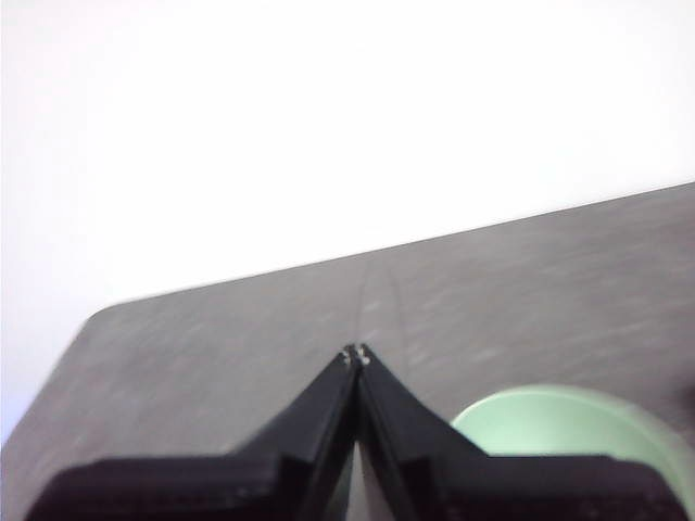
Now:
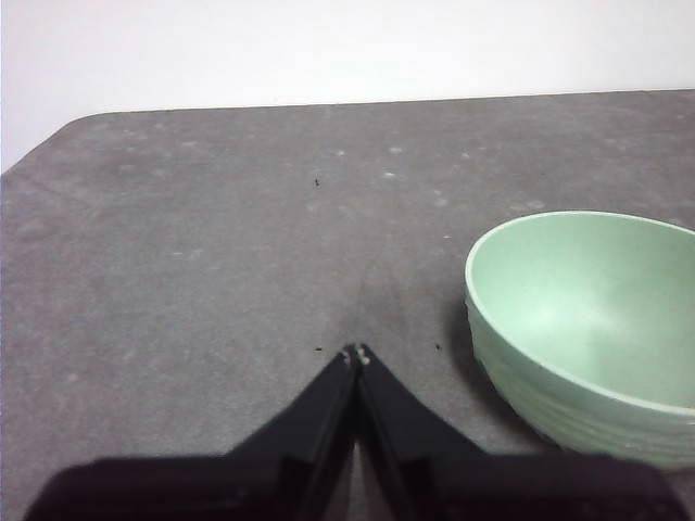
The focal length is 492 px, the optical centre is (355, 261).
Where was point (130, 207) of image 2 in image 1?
[157, 408]
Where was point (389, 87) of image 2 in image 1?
[356, 241]
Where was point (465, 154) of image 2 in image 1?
[428, 303]
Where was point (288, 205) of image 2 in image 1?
[288, 383]
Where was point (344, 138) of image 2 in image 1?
[326, 300]
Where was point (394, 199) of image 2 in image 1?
hidden
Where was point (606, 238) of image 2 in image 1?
[533, 407]
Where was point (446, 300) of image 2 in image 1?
hidden
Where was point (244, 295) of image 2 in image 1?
hidden
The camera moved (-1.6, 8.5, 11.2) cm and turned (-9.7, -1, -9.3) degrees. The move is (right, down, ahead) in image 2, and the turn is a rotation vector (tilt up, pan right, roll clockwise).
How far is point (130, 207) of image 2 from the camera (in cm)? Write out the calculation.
Same point in image 1: (157, 408)
Lens distortion: small
With the camera's turn undone = (157, 408) rotated by (9.7, 1, 9.3) degrees = (159, 289)
Shift in y = 289 - 207 = 82 px
Pixels from centre = 289 - 261 = 28 px
Depth = (focal length * move down - pixels from centre * move ahead) / shift = (492 * 8.5 - 28 * 11.2) / 82 = (4182 - 313.6) / 82 = 3868.4 / 82 = 47.2 cm
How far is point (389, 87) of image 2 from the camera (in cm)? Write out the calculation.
Same point in image 1: (356, 241)
Lens distortion: small
With the camera's turn undone = (356, 241) rotated by (9.7, 1, 9.3) degrees = (375, 158)
Shift in y = 158 - 87 = 71 px
Pixels from centre = 158 - 261 = -103 px
Depth = (focal length * move down - pixels from centre * move ahead) / shift = (492 * 8.5 - (-103) * 11.2) / 71 = (4182 - (-1153.6)) / 71 = 5335.6 / 71 = 75.1 cm
